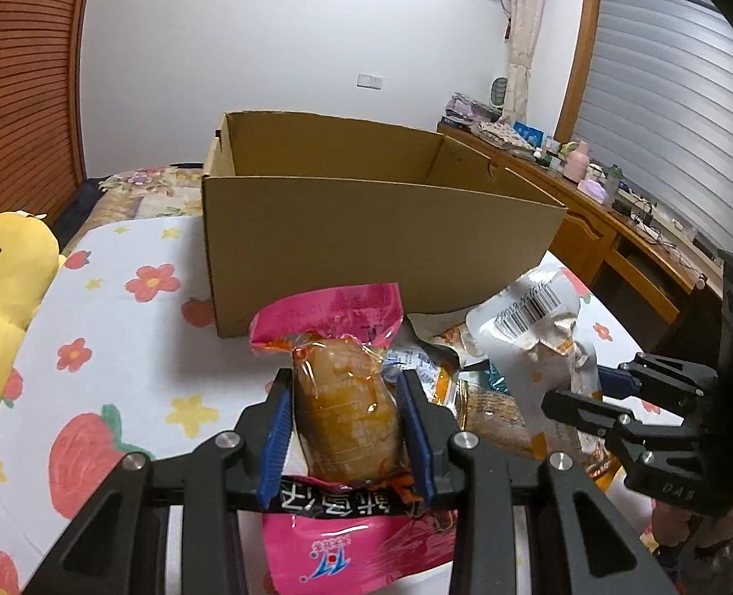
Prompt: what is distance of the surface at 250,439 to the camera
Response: 77 millimetres

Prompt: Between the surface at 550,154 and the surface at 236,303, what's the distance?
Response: 2013 millimetres

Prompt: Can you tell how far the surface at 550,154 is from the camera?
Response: 1571 millimetres

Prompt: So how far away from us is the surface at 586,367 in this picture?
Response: 141 millimetres

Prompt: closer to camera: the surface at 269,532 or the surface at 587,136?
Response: the surface at 269,532

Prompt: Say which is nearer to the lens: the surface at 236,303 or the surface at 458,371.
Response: the surface at 236,303

